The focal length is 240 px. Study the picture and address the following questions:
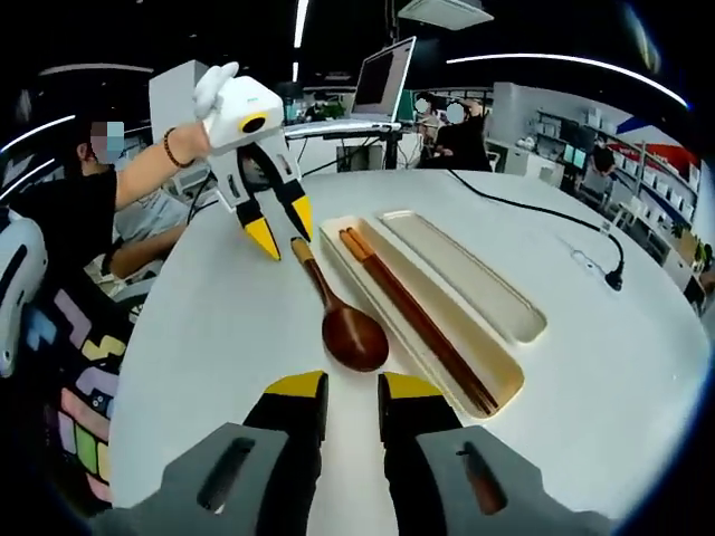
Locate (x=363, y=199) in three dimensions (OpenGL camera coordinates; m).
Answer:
(0.015, 0.112, -0.377)

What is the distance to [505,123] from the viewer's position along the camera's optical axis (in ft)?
11.272

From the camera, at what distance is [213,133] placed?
148 mm

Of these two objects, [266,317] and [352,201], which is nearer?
[266,317]

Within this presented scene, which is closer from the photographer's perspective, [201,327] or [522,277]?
[201,327]

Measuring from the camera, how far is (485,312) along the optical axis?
174mm

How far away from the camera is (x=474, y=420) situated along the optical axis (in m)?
0.101

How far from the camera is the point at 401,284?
0.646 feet

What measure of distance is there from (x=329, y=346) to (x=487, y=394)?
10.9cm

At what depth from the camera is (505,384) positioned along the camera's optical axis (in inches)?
4.41

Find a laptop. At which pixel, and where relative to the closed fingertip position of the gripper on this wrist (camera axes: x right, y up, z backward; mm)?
(383, 76), offset (66, 553, -335)

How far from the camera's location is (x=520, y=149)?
7.396ft

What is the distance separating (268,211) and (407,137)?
165.8cm

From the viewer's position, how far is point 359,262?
23.1 centimetres

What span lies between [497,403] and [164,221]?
0.833 m

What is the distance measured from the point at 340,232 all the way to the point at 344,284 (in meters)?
0.076

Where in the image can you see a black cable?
(613, 277)

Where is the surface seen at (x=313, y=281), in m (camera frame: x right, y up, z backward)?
(-0.037, -0.013, -0.212)
